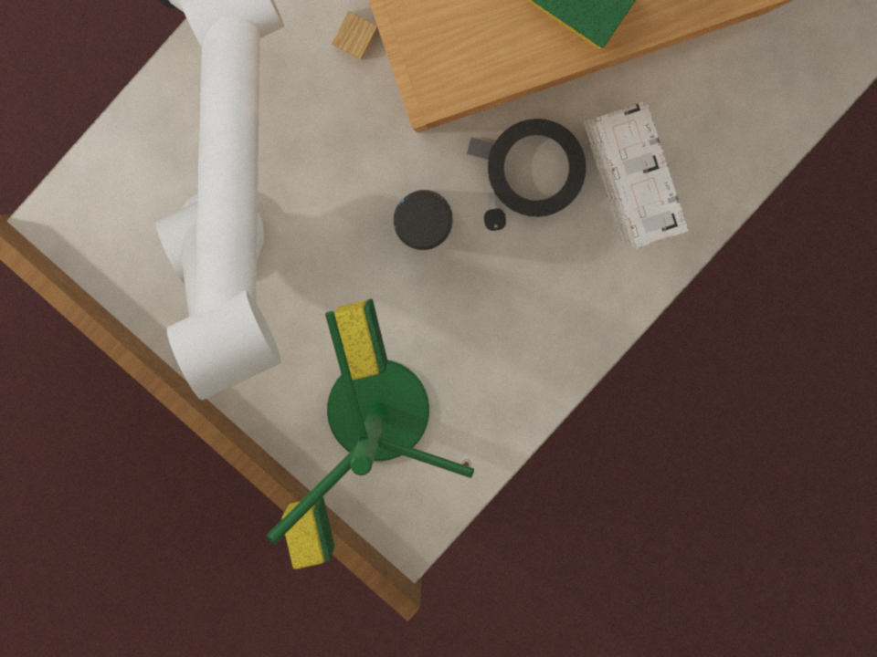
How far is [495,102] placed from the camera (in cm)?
248.4

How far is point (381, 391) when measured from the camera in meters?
2.511

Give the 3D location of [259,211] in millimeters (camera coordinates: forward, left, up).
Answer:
(2505, 208, 137)

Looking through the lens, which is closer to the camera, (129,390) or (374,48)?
(374,48)

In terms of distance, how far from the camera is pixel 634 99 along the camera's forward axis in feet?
8.191

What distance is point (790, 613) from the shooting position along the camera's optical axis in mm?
3288

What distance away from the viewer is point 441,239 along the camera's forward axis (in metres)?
2.380

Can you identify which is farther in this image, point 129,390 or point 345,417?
point 129,390

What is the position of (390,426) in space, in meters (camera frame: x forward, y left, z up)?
(2.515, 0.056, -0.115)

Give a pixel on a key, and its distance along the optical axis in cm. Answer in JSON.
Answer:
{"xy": [494, 215], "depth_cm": 250.5}

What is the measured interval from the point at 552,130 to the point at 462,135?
0.106m

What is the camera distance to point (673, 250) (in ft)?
8.235

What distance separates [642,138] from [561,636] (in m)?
1.218

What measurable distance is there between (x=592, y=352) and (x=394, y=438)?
0.832 ft

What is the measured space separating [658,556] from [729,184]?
0.935 metres

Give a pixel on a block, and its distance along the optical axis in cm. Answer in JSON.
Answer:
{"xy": [354, 35], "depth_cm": 246.9}

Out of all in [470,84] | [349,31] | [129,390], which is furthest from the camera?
[129,390]

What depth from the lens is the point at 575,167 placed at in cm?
247.9

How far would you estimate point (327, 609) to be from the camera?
3293mm
